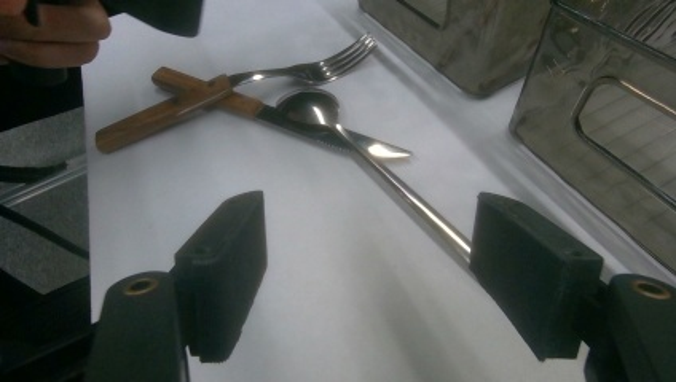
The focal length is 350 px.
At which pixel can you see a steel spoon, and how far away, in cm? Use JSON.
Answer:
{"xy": [375, 163], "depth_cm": 19.5}

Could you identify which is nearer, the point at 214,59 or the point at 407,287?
the point at 407,287

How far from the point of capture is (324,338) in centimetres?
15.0

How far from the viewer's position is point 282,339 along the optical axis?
15.2 cm

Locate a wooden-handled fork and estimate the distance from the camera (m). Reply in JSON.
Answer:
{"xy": [319, 70], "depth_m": 0.249}

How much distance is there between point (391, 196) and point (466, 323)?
71 mm

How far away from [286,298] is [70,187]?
1.276m

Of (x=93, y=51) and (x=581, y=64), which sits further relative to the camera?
(x=93, y=51)

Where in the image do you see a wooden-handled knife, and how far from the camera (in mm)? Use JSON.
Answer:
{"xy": [208, 99], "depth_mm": 231}

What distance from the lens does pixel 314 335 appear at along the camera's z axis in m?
0.151

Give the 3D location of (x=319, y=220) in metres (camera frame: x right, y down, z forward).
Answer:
(-0.009, 0.015, 0.183)

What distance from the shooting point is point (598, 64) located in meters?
0.130

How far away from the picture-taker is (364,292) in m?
0.159

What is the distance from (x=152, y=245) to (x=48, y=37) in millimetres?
114

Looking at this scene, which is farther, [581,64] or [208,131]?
[208,131]

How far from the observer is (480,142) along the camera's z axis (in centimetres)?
19.8

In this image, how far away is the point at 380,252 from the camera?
0.169m

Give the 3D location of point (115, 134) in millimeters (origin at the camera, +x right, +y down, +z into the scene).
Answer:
(-147, -38, 228)

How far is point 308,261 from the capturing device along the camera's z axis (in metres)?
0.171

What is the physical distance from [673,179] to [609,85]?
0.041 meters
